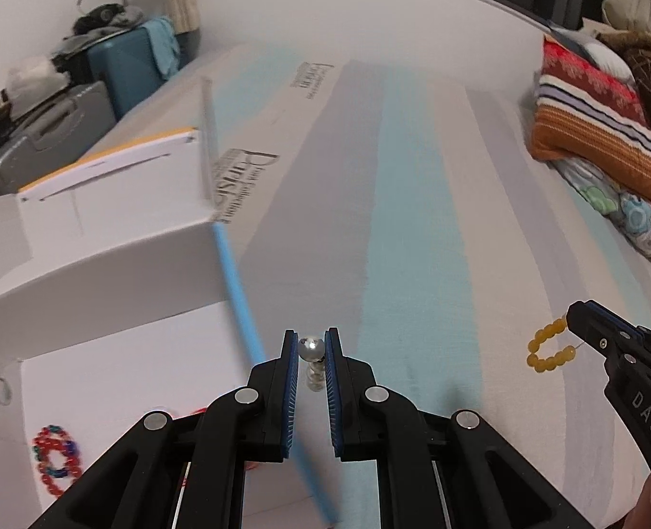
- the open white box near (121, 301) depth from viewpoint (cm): 23.1
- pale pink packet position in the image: no pale pink packet visible
